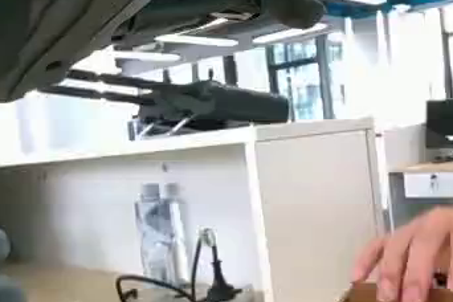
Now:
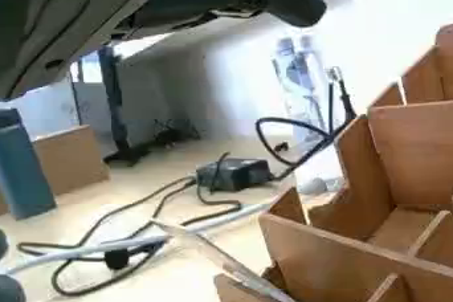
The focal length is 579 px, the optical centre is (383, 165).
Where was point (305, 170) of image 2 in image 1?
out of view
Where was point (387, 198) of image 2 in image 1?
out of view
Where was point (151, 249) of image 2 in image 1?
out of view
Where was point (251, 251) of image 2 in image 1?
out of view
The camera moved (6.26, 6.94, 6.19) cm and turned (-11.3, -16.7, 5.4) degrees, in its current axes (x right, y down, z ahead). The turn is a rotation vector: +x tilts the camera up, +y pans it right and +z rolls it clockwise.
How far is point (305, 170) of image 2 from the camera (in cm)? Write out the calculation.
Match in image 1: out of view, so can't triangulate
Depth ≈ 62.3 cm
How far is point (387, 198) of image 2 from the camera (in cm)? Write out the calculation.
Match in image 1: out of view, so can't triangulate
Depth ≈ 29.5 cm
